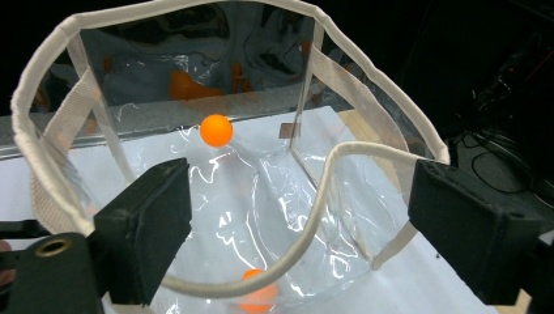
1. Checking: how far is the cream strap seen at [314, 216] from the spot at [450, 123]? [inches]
~65.1 inches.
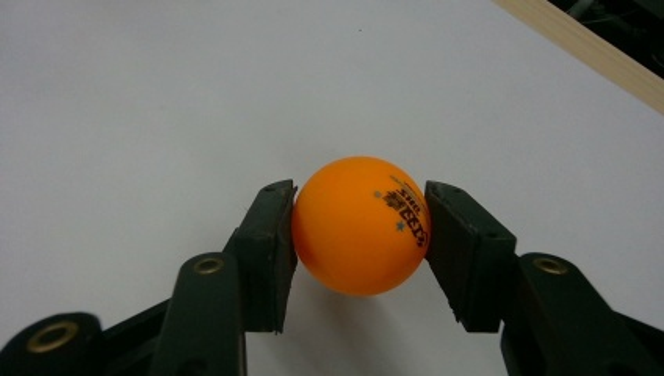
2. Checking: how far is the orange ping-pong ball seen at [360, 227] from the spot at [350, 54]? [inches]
~5.8 inches.
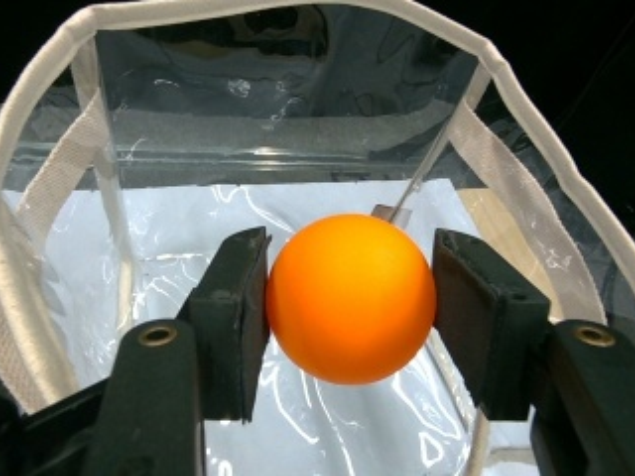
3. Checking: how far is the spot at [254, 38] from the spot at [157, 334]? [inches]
~8.8 inches.
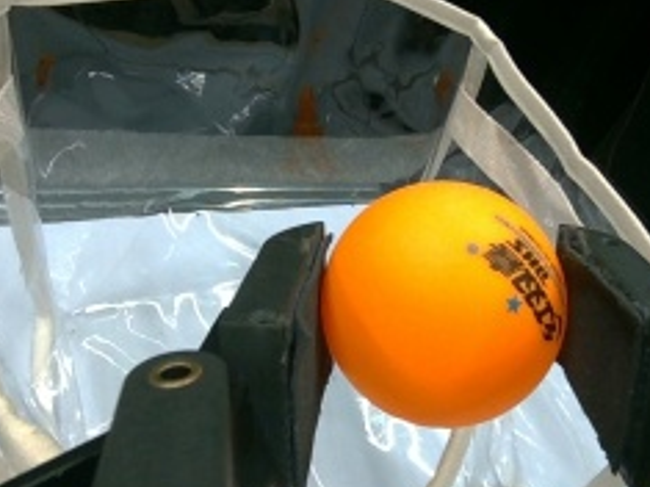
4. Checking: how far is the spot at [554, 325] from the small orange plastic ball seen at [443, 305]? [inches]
~0.7 inches.
